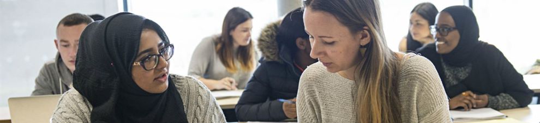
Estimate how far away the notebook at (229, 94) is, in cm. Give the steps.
Endpoints: (211, 92), (243, 90)
True span ≈ 22.3 cm
Apparent span = √((243 - 211)² + (92 - 90)²) = 32 px
Focal length ≈ 570 px
Distance = focal length · true span / apparent span = 570 · 22.3 / 32 = 397.2 cm
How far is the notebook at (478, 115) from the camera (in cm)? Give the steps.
Endpoints: (451, 117), (504, 113)
True span ≈ 25.5 cm
Apparent span = √((504 - 451)² + (117 - 113)²) = 53 px
Distance = focal length · true span / apparent span = 570 · 25.5 / 53 = 274.2 cm
